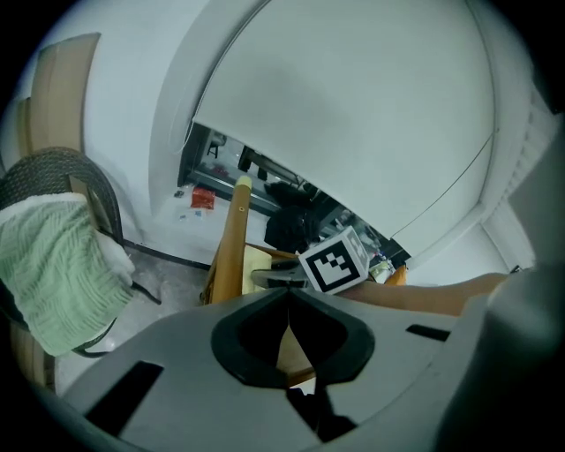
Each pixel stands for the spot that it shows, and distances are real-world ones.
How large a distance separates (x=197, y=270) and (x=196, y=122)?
56.5 centimetres

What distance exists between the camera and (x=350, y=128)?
450 millimetres

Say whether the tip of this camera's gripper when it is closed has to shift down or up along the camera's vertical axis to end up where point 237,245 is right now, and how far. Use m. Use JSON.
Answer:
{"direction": "up", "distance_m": 0.030}

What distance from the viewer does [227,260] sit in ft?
0.423

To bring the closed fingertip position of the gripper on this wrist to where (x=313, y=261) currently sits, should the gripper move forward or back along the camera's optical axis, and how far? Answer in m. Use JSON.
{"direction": "forward", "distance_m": 0.049}

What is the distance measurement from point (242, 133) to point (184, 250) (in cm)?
50.7

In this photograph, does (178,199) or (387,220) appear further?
(387,220)

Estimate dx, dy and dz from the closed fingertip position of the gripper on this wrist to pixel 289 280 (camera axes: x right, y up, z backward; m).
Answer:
(-0.002, -0.028, -0.076)

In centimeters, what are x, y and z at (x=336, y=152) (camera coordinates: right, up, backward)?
(22.8, 32.2, -52.6)

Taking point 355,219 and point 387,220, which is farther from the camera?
point 355,219

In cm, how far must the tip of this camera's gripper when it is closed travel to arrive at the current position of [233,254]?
7.1

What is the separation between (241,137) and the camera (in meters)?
0.445

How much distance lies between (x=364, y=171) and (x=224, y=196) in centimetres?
77.8

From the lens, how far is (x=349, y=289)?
0.147 metres

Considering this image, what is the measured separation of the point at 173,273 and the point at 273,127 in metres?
0.656

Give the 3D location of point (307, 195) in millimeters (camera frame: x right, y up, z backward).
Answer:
(175, 229, -1019)

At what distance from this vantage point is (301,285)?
0.571 feet

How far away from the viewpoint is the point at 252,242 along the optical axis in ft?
2.204

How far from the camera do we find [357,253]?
15.1 cm

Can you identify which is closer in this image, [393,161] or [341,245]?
[341,245]

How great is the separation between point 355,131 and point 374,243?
2.103 metres

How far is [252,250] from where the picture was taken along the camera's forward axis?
0.264 metres

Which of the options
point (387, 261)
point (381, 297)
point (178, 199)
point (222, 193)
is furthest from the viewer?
point (387, 261)

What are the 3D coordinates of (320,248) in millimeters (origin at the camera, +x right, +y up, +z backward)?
(43, -29, -157)

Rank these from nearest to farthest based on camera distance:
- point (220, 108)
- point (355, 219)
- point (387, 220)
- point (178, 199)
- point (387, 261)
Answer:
point (220, 108)
point (178, 199)
point (387, 220)
point (387, 261)
point (355, 219)

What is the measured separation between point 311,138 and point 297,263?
1.611 ft

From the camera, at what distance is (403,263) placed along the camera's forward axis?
197.5cm
